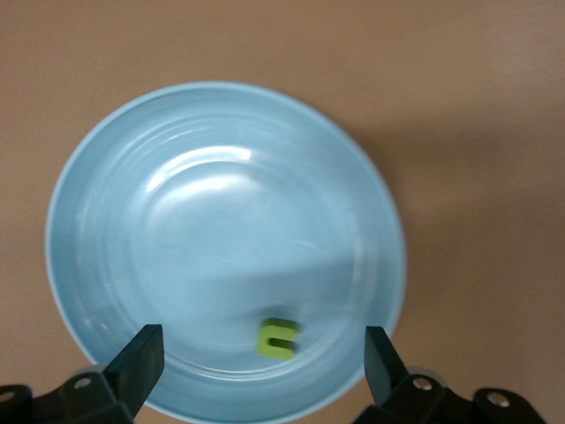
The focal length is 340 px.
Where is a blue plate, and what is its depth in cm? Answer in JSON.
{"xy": [214, 211], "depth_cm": 20.4}
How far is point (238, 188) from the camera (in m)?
0.200
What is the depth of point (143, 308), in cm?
21.9
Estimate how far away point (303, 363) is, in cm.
21.2
